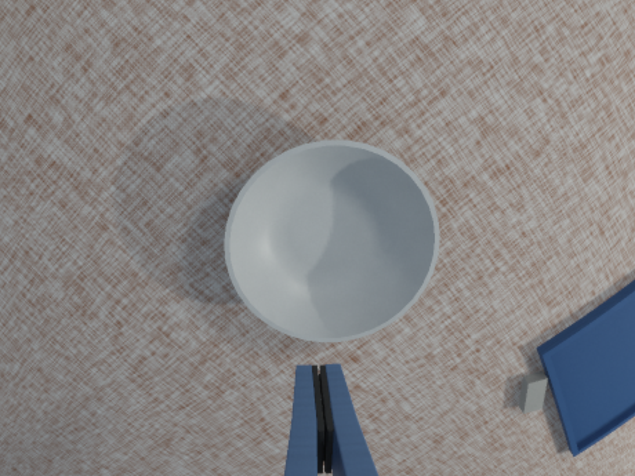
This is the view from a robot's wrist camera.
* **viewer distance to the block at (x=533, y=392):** 33.0 cm
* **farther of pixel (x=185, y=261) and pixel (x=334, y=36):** pixel (x=185, y=261)
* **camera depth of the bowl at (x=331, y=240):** 27.9 cm
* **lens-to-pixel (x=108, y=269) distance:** 28.0 cm
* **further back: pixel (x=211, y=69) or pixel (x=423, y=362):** pixel (x=423, y=362)
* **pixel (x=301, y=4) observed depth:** 23.3 cm
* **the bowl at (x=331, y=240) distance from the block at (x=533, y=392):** 21.4 cm
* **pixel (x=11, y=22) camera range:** 21.8 cm
